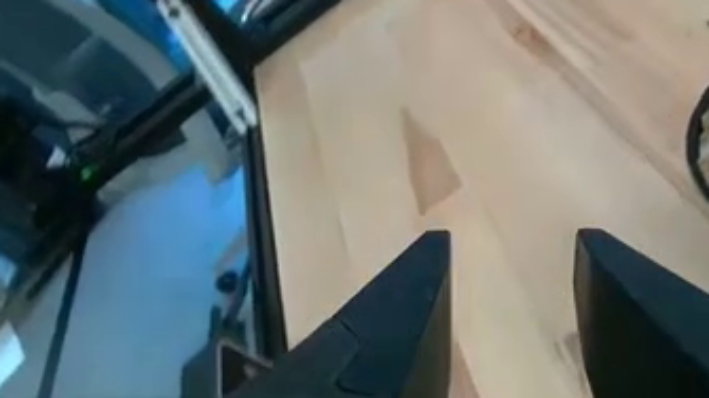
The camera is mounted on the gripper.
Give me the range from the camera to the spot at (26, 79).
a) 5.2 meters
b) 2.5 meters
c) 3.6 meters
d) 1.7 meters
-> d
what is distance of the spot at (111, 248) to the camera
a) 2.9 meters
b) 4.2 meters
-> a
What is the distance between the spot at (51, 96) and the spot at (39, 257), measured point to point?
a) 1.9 meters
b) 3.4 meters
c) 6.4 meters
-> a
Guess how far the spot at (559, 386) is from the lens.
a) 0.3 meters
b) 0.5 meters
-> a
